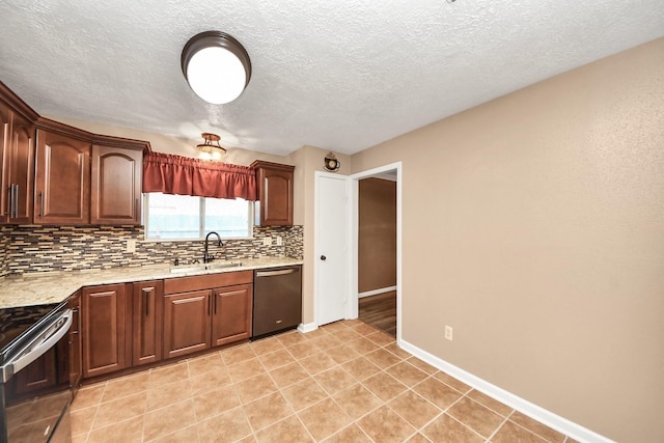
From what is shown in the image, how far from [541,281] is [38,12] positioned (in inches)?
130

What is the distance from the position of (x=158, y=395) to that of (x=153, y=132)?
2.58 metres

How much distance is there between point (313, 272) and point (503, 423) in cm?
218

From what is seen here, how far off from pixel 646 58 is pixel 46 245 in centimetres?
467

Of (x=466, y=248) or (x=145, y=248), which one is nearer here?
(x=466, y=248)

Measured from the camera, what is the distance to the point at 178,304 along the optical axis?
2.31 metres

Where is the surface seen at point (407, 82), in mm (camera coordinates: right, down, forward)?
(544, -1006, 1727)

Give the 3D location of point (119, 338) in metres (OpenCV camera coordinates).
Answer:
(-1.85, 1.02, 2.08)

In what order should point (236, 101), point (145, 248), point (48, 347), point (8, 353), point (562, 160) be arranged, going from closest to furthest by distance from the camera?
point (8, 353) < point (48, 347) < point (562, 160) < point (236, 101) < point (145, 248)

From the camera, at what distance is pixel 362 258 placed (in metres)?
4.49

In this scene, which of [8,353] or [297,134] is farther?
[297,134]

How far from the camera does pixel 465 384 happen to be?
2.06m

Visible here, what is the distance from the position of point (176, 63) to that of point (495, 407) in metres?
3.30

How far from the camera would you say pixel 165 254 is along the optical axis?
2.77 metres

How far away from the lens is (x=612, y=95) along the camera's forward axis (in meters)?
1.43

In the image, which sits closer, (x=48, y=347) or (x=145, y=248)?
(x=48, y=347)

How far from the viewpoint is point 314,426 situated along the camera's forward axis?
1.61 m

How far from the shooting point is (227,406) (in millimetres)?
1788

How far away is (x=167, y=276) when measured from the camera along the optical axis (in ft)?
7.34

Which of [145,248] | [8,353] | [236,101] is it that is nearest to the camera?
[8,353]

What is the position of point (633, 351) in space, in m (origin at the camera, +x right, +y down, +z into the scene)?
(1.73, 0.74, 1.37)

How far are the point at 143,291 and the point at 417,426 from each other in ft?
8.07

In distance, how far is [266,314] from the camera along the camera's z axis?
2.80m
